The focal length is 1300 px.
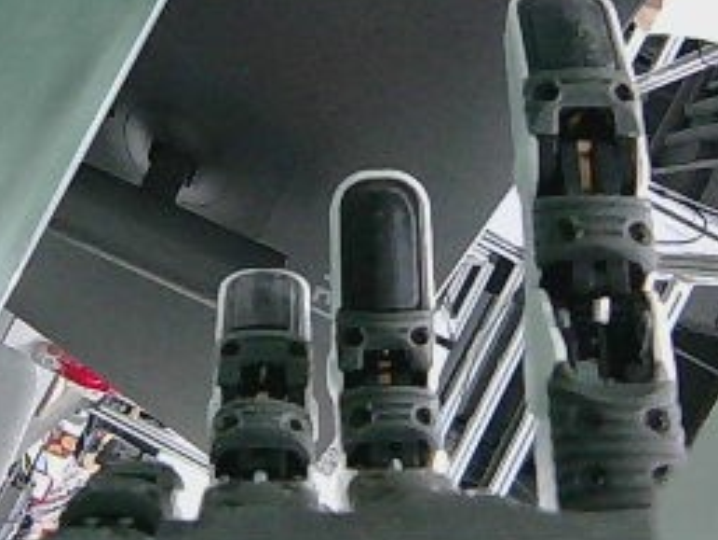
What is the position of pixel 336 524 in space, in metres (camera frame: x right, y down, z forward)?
(-0.002, 0.018, 0.096)

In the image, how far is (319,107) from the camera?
2.080 feet

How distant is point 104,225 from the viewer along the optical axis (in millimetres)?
635

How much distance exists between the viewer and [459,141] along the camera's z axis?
0.614 meters

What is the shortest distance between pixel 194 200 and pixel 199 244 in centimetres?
7.7

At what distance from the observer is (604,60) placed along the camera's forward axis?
19.8 centimetres

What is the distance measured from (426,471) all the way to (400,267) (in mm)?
39

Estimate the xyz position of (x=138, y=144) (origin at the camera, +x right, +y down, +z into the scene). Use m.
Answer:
(-0.122, -0.069, 0.707)

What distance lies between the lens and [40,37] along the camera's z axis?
184 millimetres

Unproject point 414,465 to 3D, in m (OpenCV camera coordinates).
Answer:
(0.009, 0.033, 0.220)

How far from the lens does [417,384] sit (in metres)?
0.230

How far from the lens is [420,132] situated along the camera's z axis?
0.619 meters

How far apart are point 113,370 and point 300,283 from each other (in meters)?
0.666

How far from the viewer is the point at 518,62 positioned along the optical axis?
204 millimetres

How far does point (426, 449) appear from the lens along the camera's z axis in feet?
0.734
